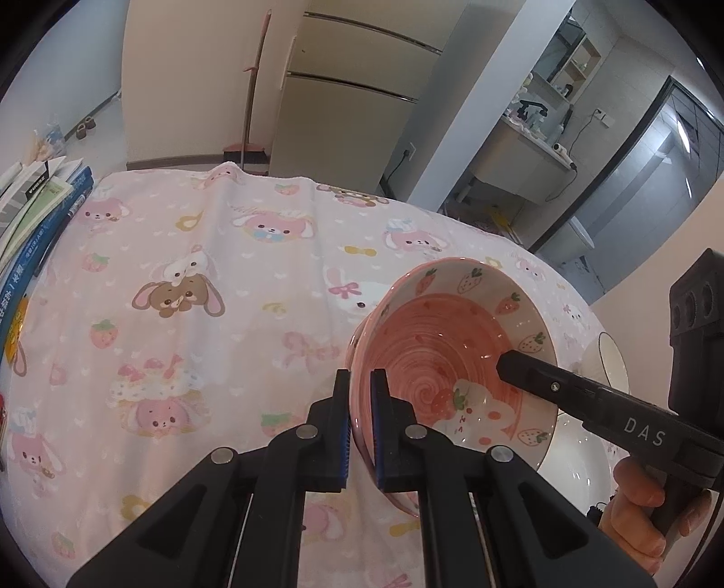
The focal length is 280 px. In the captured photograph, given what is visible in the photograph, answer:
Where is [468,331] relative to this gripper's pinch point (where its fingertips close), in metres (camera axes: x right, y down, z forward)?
(0.064, -0.019, 0.027)

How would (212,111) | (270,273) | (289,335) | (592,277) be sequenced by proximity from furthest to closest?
(592,277) > (212,111) > (270,273) > (289,335)

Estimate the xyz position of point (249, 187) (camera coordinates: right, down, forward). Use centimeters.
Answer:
(-13.4, -14.0, 29.2)

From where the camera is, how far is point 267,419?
17.6 centimetres

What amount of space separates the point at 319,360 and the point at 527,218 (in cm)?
237.2

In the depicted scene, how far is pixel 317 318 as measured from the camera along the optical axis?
0.232m

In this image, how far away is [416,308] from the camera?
0.144m

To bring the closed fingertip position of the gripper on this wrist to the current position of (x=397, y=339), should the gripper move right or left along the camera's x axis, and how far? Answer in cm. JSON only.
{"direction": "right", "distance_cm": 1.9}

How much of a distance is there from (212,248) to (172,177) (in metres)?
0.154

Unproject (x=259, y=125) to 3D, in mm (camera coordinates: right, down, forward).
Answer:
(-479, -844, 1042)

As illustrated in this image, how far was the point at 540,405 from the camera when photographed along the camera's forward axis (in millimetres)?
127

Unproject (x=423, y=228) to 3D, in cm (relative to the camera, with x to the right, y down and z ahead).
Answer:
(8.3, -10.3, 35.6)

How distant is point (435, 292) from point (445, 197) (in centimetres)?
156.5

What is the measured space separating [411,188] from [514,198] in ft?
4.120

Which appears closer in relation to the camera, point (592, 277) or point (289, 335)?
point (289, 335)

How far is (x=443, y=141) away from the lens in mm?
1143

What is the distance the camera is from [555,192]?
1532 mm

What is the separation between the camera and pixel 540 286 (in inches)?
15.72

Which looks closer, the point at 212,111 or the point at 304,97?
the point at 304,97

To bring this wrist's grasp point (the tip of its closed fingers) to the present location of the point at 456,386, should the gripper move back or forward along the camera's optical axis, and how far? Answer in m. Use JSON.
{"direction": "forward", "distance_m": 0.033}

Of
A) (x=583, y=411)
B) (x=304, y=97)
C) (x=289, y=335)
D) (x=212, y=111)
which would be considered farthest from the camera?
(x=212, y=111)

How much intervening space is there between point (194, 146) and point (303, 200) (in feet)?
4.624

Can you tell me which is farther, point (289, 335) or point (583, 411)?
point (289, 335)

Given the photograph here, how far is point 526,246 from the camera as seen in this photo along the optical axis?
6.605 feet

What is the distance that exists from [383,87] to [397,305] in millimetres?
1058

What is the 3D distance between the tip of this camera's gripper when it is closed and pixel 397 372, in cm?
2.7

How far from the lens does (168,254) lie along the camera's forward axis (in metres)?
0.213
